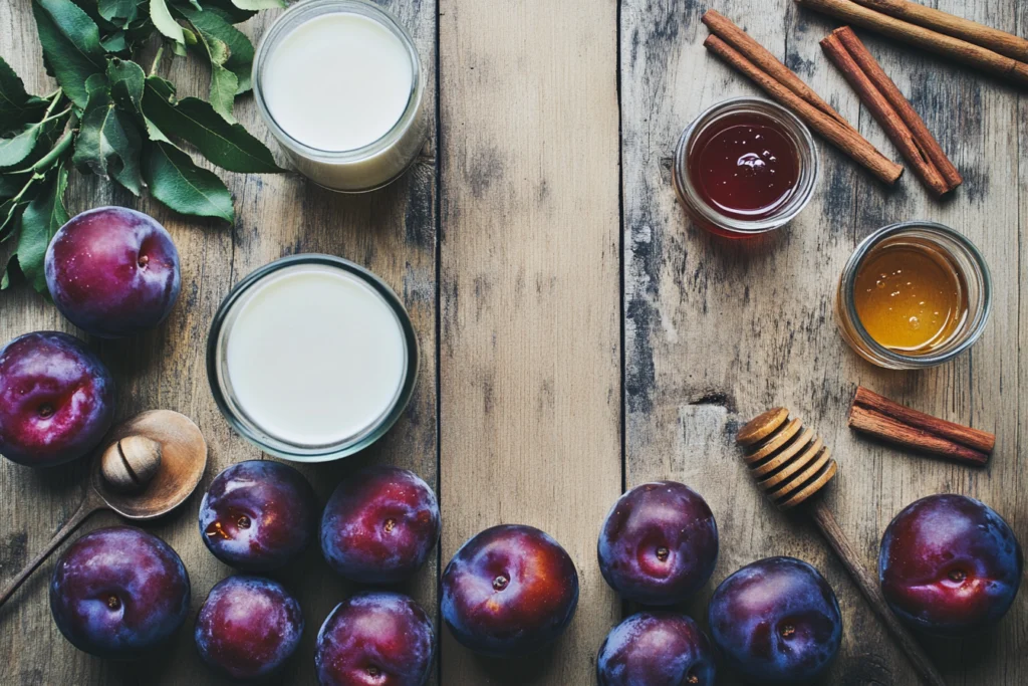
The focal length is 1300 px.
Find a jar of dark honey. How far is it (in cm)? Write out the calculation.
Position in the image: (745, 168)
Edges: (679, 195), (813, 140)
Size in pixels = √((813 - 679)² + (195 - 140)²) = 145 px
Real size ≈ 5.7 cm
Depth = focal length × real size / size in pixels = 1300 × 5.7 / 145 = 51.1 cm
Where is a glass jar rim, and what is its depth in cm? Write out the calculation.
Position in the image: (254, 426)
Edges: (207, 350), (415, 379)
Size in pixels = √((415 - 207)² + (379 - 350)²) = 210 px
Real size ≈ 7.6 cm
Depth = focal length × real size / size in pixels = 1300 × 7.6 / 210 = 47.0 cm
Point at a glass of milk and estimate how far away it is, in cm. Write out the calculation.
Position in the image: (311, 357)
Edges: (207, 361), (417, 355)
Size in pixels = √((417 - 207)² + (361 - 355)²) = 210 px
Real size ≈ 7.6 cm
Depth = focal length × real size / size in pixels = 1300 × 7.6 / 210 = 47.0 cm
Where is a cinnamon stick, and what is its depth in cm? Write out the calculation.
Position in the image: (810, 115)
Edges: (708, 38), (898, 178)
Size in pixels = √((898 - 708)² + (178 - 38)²) = 236 px
Real size ≈ 9.5 cm
Depth = focal length × real size / size in pixels = 1300 × 9.5 / 236 = 52.3 cm
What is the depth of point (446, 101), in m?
0.527
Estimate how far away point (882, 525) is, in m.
0.523
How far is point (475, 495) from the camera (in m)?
0.520
